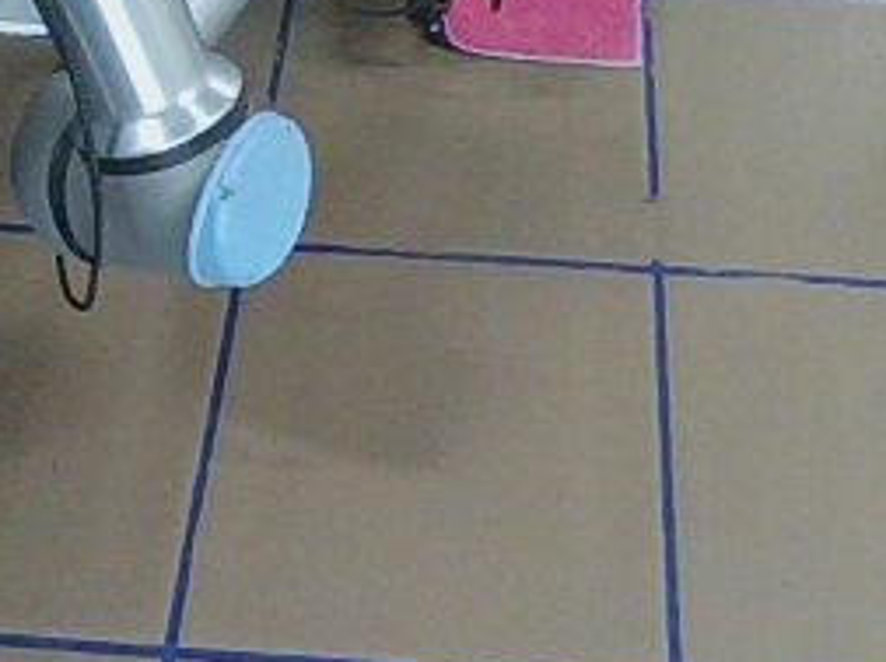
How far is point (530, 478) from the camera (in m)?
1.108
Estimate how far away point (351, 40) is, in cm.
141.0
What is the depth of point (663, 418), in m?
1.142
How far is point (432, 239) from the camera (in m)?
1.255
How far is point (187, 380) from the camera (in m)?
1.164
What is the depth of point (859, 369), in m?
1.173
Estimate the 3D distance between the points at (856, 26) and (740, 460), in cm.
57.5
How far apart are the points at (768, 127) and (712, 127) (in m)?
0.059
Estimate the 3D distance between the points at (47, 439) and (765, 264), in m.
0.687
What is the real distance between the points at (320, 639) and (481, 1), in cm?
74.0
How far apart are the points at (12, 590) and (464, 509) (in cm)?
37.7
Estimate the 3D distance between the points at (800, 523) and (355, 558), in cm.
37.6
